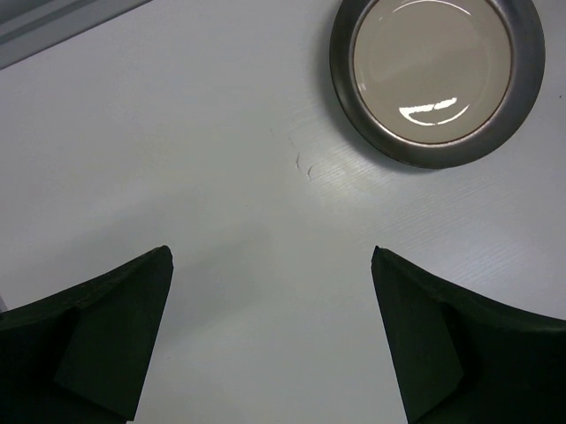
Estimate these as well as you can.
Q: Which has the lower depth value, the counter at column 222, row 150 or pixel column 525, row 322?
A: pixel column 525, row 322
Q: What's the camera's distance to the cream plate at column 433, row 66? Say it as you would aloud.
A: three hundred sixty-five millimetres
Q: What's the distance from my viewpoint to pixel column 520, row 260? Say it as you would aloud.
A: three hundred ninety-one millimetres
Q: Find the distance between pixel column 89, row 392 and the camera. Say it as you would aloud.
A: eighty-eight millimetres
Q: Any idea how far the counter at column 222, row 150 is from pixel column 325, row 253? Say it as you would aloud.
A: one hundred fifty-seven millimetres
Q: Quick one: depth of pixel column 233, row 155? Say it as you would aloud.
A: three hundred sixty-eight millimetres
Q: From where this photo was taken, how far away is pixel column 72, row 157? Say it as you would aloud.
A: three hundred sixty millimetres
Q: Please report the distance between the lens and pixel column 31, row 280. Say it as you would aloud.
A: three hundred sixty-four millimetres
